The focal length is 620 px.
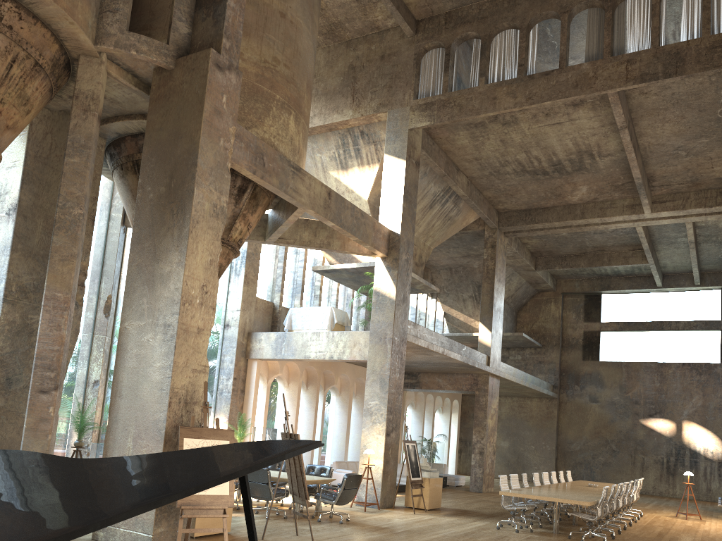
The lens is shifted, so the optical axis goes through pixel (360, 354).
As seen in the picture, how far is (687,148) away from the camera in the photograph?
51.2 ft

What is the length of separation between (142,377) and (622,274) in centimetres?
2415

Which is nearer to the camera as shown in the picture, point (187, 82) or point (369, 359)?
point (187, 82)

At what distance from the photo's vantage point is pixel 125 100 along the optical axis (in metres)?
9.63

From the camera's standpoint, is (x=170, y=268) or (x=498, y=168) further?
(x=498, y=168)

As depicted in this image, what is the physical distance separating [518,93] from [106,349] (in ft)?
34.1

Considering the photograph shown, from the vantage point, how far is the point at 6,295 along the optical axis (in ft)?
30.7

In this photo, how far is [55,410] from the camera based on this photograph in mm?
7821

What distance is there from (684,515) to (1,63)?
62.9ft

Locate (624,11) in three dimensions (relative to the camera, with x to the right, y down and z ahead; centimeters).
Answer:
(543, -707, 1278)

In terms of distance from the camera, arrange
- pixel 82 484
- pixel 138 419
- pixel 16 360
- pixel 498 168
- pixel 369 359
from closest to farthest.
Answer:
pixel 82 484 → pixel 138 419 → pixel 16 360 → pixel 369 359 → pixel 498 168

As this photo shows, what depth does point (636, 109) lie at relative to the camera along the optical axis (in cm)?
1401

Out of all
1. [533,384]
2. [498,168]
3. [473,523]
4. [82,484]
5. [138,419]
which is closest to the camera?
[82,484]

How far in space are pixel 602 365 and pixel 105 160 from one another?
22633mm

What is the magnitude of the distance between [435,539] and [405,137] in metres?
9.32

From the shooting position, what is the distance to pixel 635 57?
12.2 m

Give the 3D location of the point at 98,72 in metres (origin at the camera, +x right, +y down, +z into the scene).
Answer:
(-3.53, -3.78, 8.33)

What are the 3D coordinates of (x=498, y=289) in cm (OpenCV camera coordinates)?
(465, -218, 2099)

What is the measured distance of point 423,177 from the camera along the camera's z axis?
17.6m

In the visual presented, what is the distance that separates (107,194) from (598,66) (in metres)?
34.0

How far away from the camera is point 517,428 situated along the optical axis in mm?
28744

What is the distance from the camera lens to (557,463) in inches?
1100

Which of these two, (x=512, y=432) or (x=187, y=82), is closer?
(x=187, y=82)
